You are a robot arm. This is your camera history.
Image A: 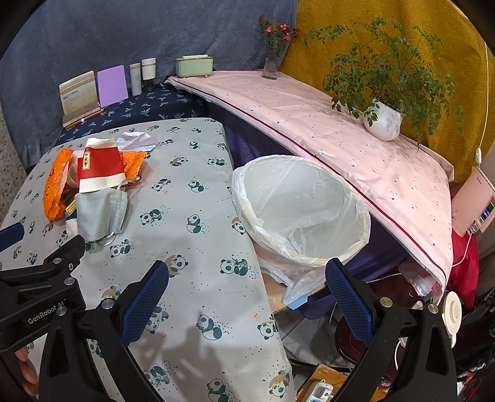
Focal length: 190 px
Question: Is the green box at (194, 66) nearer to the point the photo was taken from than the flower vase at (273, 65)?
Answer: Yes.

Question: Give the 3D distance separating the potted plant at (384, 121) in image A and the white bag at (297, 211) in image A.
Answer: 0.477 metres.

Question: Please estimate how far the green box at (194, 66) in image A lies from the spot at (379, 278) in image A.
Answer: 1.231 metres.

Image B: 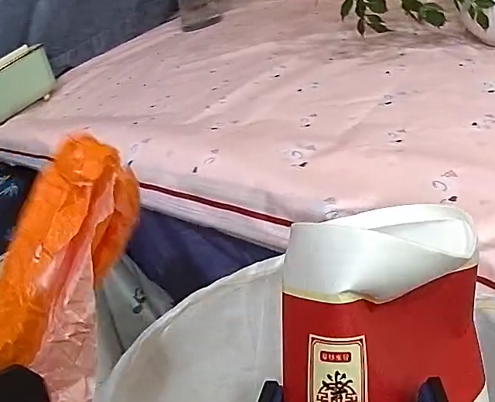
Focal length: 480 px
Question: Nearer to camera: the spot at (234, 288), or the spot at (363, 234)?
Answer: The spot at (363, 234).

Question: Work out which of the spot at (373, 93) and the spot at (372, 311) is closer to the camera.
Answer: The spot at (372, 311).

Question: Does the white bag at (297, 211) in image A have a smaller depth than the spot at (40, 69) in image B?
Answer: Yes.

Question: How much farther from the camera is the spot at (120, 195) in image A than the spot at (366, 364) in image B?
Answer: 0.155 metres.

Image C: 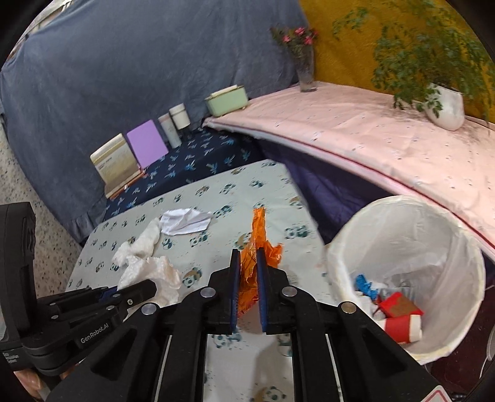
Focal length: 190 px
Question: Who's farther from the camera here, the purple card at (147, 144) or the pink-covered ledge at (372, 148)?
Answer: The purple card.

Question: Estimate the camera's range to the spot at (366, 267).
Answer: 0.331 metres.

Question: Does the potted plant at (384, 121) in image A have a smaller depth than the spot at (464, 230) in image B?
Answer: No.

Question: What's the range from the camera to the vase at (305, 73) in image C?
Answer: 0.824 metres.

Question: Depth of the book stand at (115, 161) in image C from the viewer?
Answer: 0.776 metres.

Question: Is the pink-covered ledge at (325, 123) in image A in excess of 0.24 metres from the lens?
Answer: Yes.

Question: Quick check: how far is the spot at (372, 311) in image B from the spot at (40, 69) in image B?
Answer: 0.988 metres.

